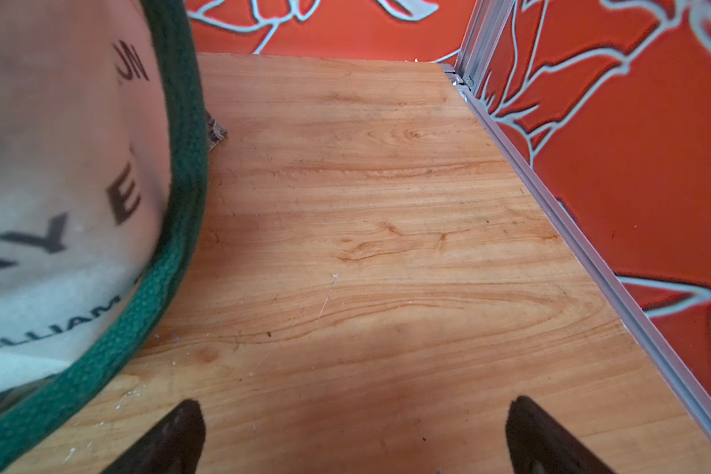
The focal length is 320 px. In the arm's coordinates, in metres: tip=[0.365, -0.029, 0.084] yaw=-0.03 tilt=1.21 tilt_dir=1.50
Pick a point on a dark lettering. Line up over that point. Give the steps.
Dark lettering: pixel (31, 240)
Where the gripper would land: (342, 461)
Offset right in the image ≈ -0.086 m
Offset up in the image ≈ 0.024 m
Image right, in the arm's axes = (cos(yaw), sin(yaw)) = (cos(-0.03), sin(-0.03)) = (1.000, -0.030)
Image up, in the arm's axes = (-sin(yaw), cos(yaw)) = (0.030, 1.000)
Move = offset right × image right + offset up × image up = -0.086 × (1.000, -0.030) + 0.024 × (0.030, 1.000) = (-0.085, 0.027) m
Goal = tip + move = (0.365, -0.029) + (-0.085, 0.027) = (0.280, -0.002) m
Distance to move = √((-0.085)² + 0.027²) = 0.089 m
Already lined up (within 0.02 m)? 0.089 ≥ 0.02, so no
